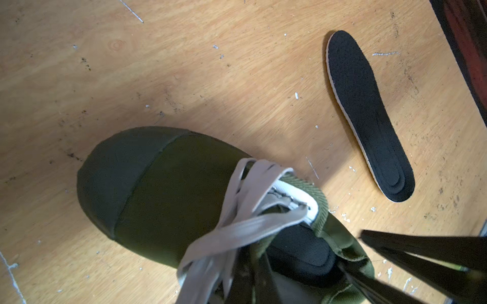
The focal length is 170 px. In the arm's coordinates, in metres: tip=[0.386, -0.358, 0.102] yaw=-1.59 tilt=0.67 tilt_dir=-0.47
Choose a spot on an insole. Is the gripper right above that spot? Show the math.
Insole: at (352, 79)
Going straight down, the gripper lands at: (220, 216)
Offset right in the image ~ 0.179 m
Offset up in the image ~ 0.162 m
Image right, in the arm's axes = (cos(yaw), sin(yaw)) = (cos(-1.59), sin(-1.59)) = (-0.019, -1.000)
Image up, in the arm's axes = (-sin(yaw), cos(yaw)) = (1.000, -0.019)
Move = offset right * image right + offset up * image up = 0.179 * (-0.019, -1.000) + 0.162 * (1.000, -0.019) = (0.159, -0.182) m
Target = tip + move = (0.386, -0.358) + (0.159, -0.182) = (0.545, -0.540) m
Length of the move = sqrt(0.159**2 + (-0.182)**2) = 0.242 m
Lined up (within 0.02 m)? 0.242 >= 0.02, so no
